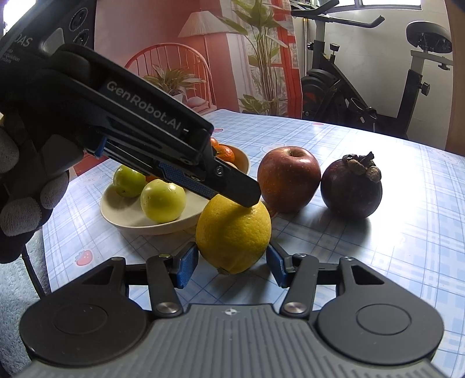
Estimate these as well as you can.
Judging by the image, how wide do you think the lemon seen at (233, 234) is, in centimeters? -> Roughly 4.4 centimeters
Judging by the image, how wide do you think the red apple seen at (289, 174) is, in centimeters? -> Roughly 5.9 centimeters
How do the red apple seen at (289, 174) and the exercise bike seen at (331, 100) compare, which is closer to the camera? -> The red apple
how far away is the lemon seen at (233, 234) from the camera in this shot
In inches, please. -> Roughly 4.7 inches
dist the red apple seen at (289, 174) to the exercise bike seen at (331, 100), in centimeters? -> Roughly 108.6 centimeters
